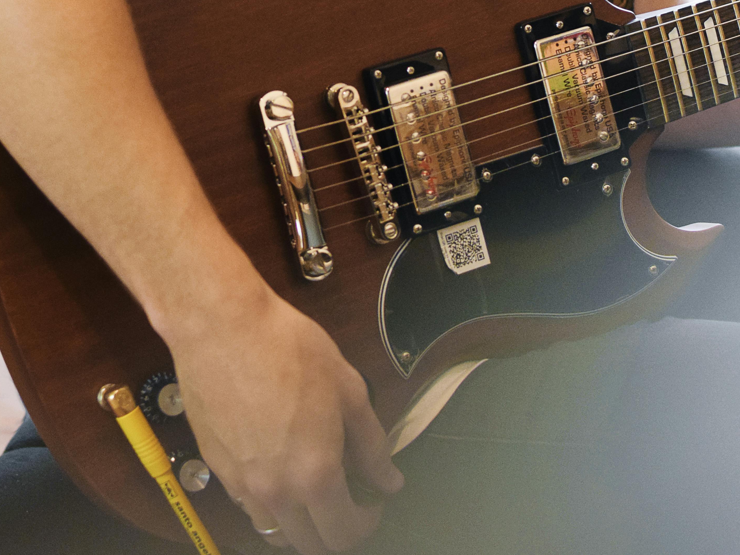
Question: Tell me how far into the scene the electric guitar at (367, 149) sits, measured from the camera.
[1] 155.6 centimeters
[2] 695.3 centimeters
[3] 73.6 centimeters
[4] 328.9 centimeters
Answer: [3]

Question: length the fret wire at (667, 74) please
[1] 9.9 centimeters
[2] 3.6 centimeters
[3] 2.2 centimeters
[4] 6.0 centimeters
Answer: [4]

